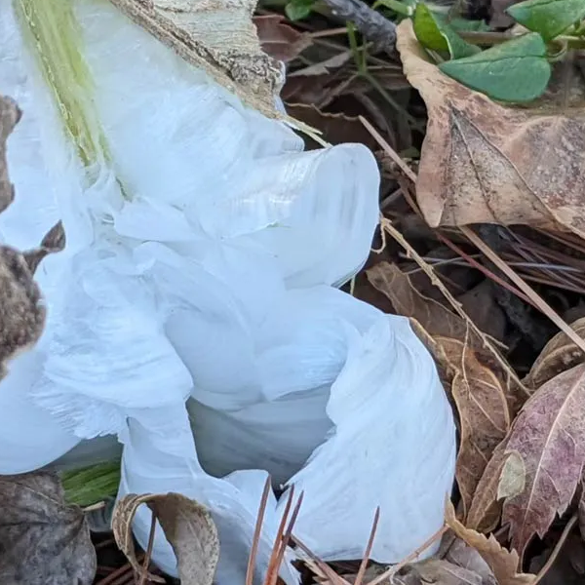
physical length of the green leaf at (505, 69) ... 1.7 centimeters.
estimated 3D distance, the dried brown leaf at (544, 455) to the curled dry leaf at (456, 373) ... 1.8 centimeters.
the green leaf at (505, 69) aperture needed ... 1.0 centimeters.
